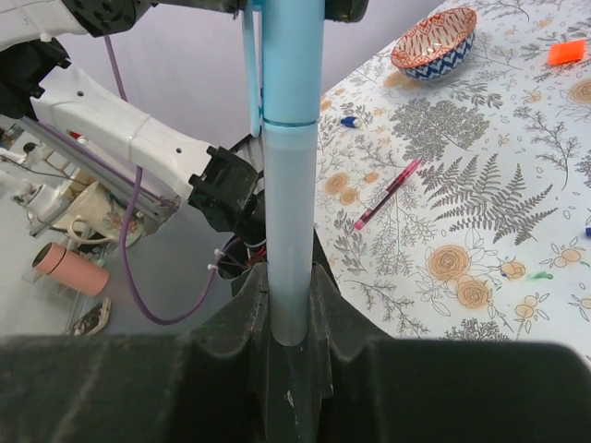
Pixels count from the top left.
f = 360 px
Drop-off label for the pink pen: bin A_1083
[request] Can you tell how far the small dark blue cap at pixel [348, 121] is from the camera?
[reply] approx. 58.0 cm
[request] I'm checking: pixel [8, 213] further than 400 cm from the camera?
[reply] no
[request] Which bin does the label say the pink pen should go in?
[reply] The label says the pink pen should go in bin A_1083.
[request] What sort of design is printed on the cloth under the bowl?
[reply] It has a botanical design of ferns, leafy sprigs and tan flowers on a pale background.
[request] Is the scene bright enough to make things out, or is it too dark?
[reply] It is bright enough to make things out clearly.
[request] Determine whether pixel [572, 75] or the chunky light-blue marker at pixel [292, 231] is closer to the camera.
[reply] the chunky light-blue marker at pixel [292, 231]
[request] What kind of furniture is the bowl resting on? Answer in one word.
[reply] Table
